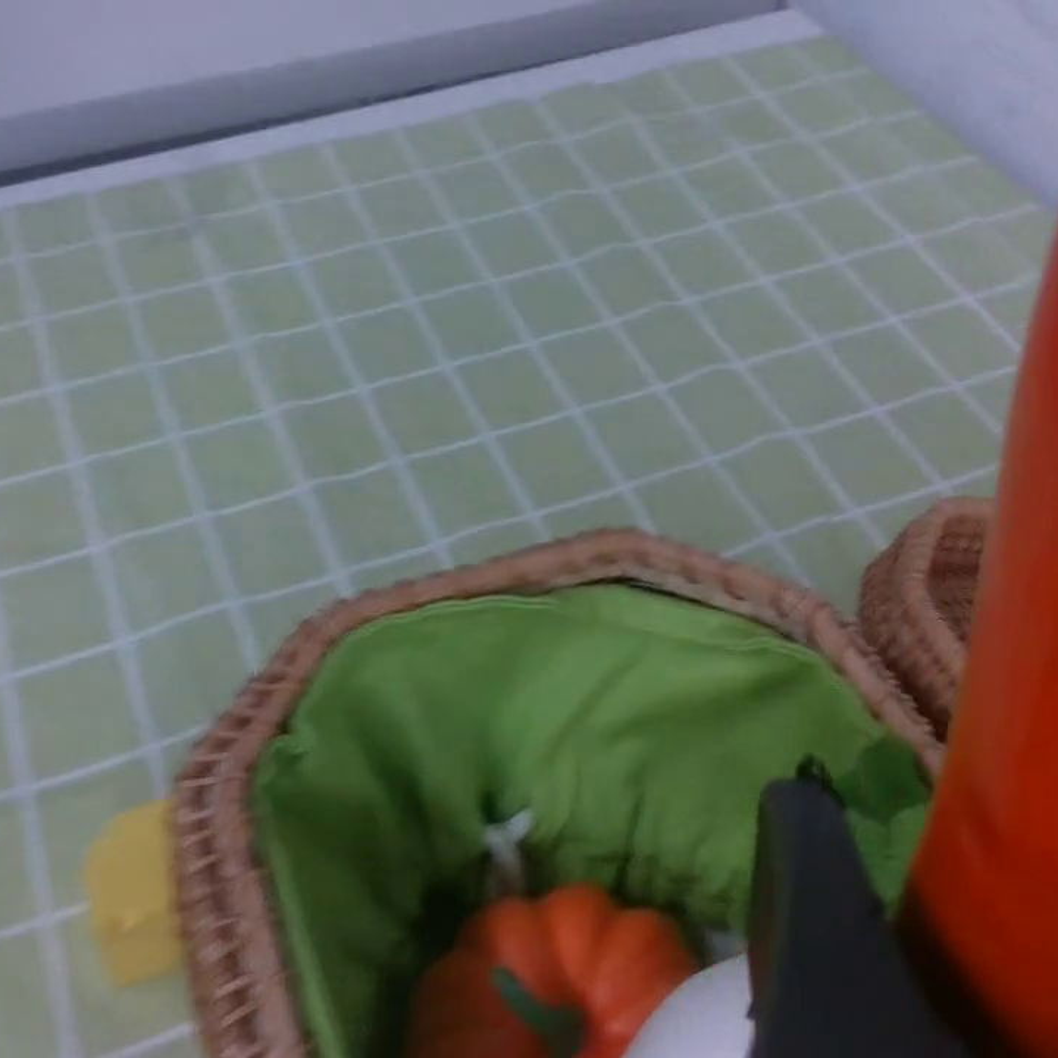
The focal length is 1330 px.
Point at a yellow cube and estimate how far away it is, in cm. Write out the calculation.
Pixel: (128, 857)
Endpoints: (125, 812), (138, 981)
Size in pixels = sqrt((138 - 125)**2 + (981 - 812)**2) = 169 px
True size ~ 4.8 cm
Depth = focal length * true size / size in pixels = 1330 * 4.8 / 169 = 37.8 cm
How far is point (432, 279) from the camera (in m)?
0.613
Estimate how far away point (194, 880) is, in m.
0.282
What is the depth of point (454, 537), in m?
0.503
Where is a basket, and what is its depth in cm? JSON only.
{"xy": [225, 898], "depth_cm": 27.3}
